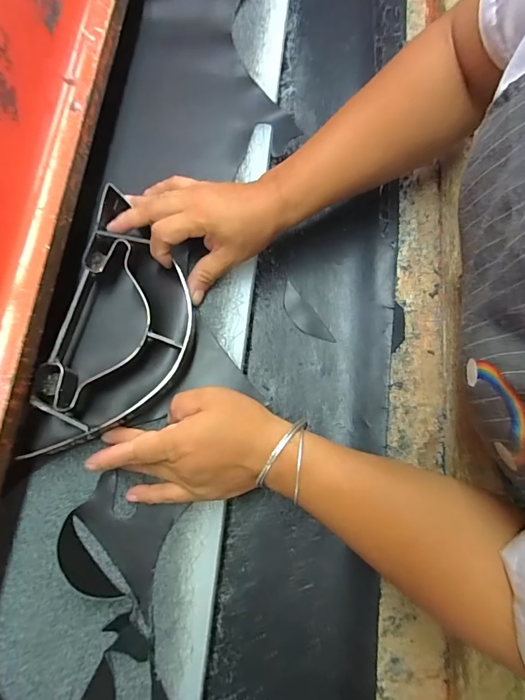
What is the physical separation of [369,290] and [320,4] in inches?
15.77

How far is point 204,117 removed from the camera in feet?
1.499

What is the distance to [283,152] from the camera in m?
0.457

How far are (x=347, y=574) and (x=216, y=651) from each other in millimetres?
131

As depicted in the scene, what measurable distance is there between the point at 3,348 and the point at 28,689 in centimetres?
26.5

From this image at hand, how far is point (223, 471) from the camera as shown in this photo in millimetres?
330

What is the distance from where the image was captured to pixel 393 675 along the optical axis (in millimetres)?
354

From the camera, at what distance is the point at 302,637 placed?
14.60 inches

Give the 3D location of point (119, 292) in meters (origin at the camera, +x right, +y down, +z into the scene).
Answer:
(-0.140, -0.057, 0.414)

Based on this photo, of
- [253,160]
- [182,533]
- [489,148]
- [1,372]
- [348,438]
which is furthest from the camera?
[253,160]

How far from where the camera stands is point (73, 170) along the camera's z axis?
376 mm

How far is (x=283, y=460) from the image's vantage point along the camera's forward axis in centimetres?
32.8

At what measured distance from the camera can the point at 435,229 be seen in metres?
0.447

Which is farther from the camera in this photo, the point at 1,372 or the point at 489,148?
the point at 1,372

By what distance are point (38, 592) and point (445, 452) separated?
0.366 metres

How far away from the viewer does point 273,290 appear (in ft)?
1.482

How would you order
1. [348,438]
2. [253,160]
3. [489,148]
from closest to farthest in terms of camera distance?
[489,148], [348,438], [253,160]

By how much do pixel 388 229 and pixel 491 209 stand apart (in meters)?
0.200

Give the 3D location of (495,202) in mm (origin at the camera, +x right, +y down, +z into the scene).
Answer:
(135, -86, 246)

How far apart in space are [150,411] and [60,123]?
0.896ft

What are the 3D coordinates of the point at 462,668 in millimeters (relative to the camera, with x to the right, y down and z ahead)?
(151, 241, 332)

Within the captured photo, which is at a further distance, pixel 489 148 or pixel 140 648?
pixel 140 648

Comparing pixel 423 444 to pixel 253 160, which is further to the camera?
pixel 253 160
